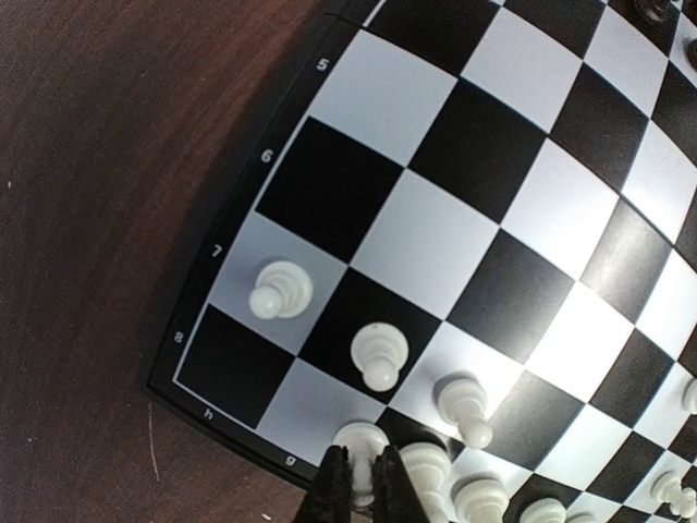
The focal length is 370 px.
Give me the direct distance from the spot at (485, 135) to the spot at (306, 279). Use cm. Approx. 6.5 cm.
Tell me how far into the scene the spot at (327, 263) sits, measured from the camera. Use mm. Approx. 103 mm.
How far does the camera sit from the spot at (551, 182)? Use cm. Approx. 9.7 cm.
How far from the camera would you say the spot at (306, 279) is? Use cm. Approx. 10.0 cm.
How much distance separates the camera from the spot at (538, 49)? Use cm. Approx. 9.1 cm.
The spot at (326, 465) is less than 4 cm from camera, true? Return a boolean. False
